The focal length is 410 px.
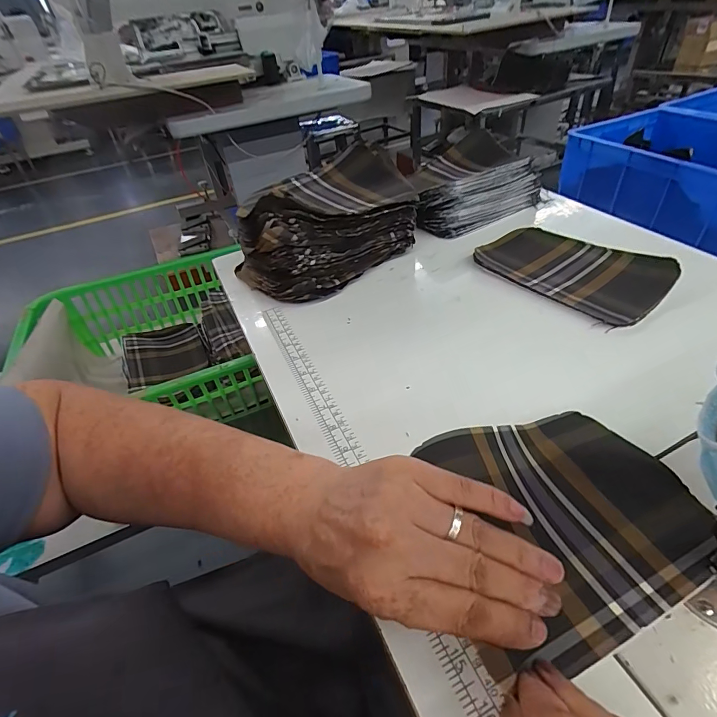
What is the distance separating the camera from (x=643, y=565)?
0.241 metres

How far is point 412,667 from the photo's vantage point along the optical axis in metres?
0.222

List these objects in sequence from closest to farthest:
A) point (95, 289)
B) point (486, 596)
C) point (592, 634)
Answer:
1. point (486, 596)
2. point (592, 634)
3. point (95, 289)

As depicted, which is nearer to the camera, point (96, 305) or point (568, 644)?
point (568, 644)

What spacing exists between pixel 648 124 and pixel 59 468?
62.49 inches

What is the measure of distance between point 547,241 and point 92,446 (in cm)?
54.5

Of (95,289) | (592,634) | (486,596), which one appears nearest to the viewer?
(486,596)

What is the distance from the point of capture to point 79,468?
0.886ft

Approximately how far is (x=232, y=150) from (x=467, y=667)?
186.2cm

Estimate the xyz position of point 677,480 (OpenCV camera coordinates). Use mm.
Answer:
(221, 84, 281)

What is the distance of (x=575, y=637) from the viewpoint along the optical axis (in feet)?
0.678

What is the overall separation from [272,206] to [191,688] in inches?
15.14

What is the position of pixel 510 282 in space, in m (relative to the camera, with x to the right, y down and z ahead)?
(0.177, -0.088, 0.472)

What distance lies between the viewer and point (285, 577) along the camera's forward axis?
44.0cm

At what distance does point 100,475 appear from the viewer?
26.9 centimetres

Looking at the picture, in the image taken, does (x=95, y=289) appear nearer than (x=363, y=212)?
No

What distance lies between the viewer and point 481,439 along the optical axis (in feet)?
0.880

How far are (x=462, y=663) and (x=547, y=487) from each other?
119mm

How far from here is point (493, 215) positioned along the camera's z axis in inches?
23.48

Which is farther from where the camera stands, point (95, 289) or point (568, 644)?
point (95, 289)

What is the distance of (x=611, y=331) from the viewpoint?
15.93 inches

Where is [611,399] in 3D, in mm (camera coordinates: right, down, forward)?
(215, 35, 345)

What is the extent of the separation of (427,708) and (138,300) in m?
0.830
